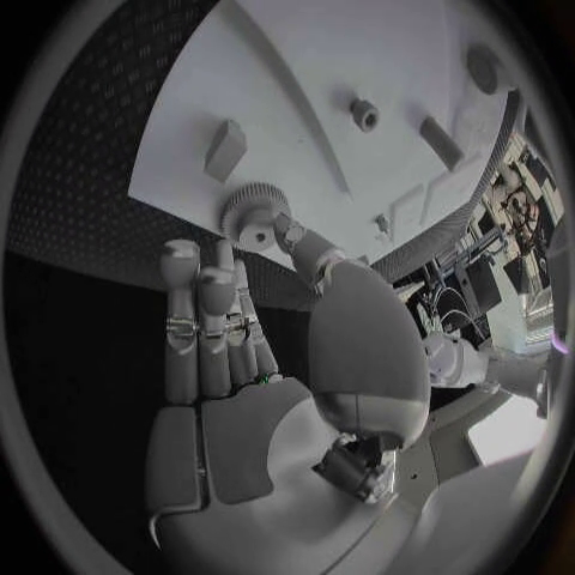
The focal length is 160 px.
### Looking at this photo, what's the depth of the gear @ x=252, y=216? Roughly is fine.
I'd estimate 12 centimetres.

### Depth reading at point x=296, y=192? Roughly is fine.
Close to 13 centimetres.

### Compute the depth of point x=262, y=158 in camera coordinates. Roughly is fine.
Somewhere near 10 centimetres.

### Please report the distance between the lens and point x=177, y=125. Roughly is fine.
The depth is 6 centimetres.

### Point x=363, y=182 is it farther from camera than point x=211, y=135? Answer yes or no.
yes

### Which object, point x=403, y=243 or point x=428, y=271, has more distance to the camera?
Farther: point x=428, y=271

### What's the 3D distance point x=211, y=135 to the gear @ x=252, y=216? Roughly is fine.
It's about 5 centimetres.

